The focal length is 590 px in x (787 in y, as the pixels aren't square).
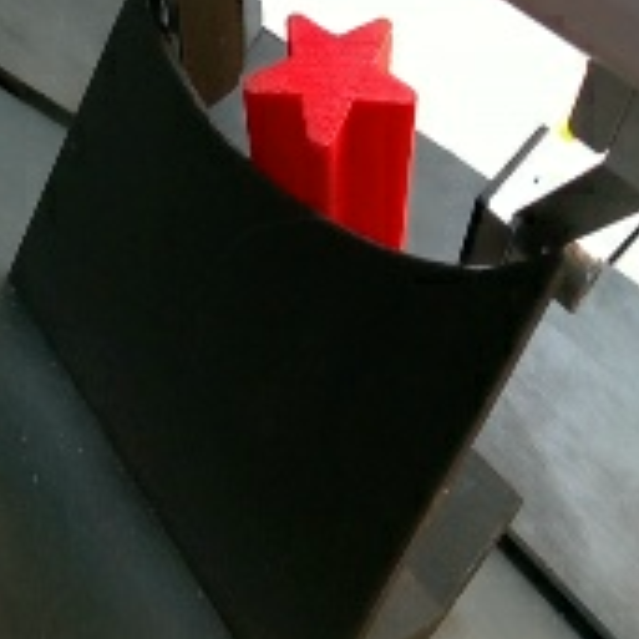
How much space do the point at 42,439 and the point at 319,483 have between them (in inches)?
2.19

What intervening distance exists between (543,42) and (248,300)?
0.534 metres

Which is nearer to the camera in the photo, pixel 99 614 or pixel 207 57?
pixel 99 614

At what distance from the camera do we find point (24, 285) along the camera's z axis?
0.153 meters

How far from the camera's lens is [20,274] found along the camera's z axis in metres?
0.154

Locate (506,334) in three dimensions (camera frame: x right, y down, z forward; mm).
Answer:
(29, 2, 95)

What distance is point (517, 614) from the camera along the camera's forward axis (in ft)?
0.780

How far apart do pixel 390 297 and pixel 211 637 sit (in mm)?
56

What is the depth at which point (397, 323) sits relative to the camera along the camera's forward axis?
103 millimetres

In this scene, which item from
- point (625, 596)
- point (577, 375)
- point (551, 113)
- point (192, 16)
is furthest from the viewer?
point (551, 113)

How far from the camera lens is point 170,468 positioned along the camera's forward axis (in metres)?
0.122

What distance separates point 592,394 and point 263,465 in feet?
0.976

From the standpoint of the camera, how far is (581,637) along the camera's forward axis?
27.9cm

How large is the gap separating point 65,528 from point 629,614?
0.901 ft

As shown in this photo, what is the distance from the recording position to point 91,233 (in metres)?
0.143

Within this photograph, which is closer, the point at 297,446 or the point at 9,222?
the point at 297,446

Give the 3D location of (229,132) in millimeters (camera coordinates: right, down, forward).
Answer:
(-75, -117, 485)

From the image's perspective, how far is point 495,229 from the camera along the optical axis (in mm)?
107

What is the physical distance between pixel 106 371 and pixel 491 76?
0.523 meters

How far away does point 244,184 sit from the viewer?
122 millimetres

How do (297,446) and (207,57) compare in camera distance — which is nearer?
(297,446)

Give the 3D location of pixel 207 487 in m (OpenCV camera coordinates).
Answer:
(-0.023, 0.025, 0.117)

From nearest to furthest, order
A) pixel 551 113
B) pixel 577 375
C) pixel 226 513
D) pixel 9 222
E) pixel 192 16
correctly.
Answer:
1. pixel 226 513
2. pixel 192 16
3. pixel 9 222
4. pixel 577 375
5. pixel 551 113
